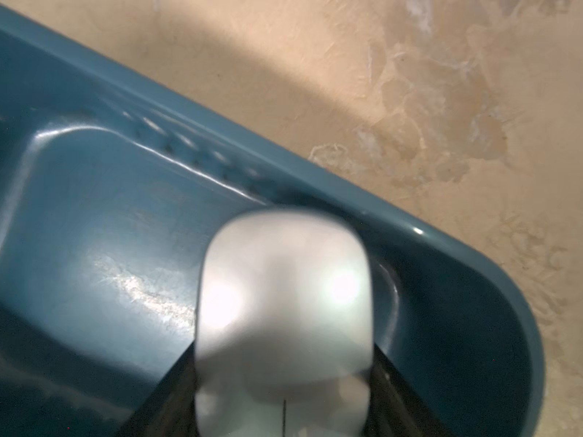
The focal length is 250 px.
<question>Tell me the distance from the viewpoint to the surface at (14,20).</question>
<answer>Maybe 0.060 m.</answer>
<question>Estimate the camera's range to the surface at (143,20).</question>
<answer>0.124 m from the camera.</answer>
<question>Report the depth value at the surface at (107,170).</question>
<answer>About 0.124 m from the camera.</answer>
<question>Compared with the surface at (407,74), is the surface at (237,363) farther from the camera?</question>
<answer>no</answer>
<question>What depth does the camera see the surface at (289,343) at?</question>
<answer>Roughly 0.070 m.</answer>
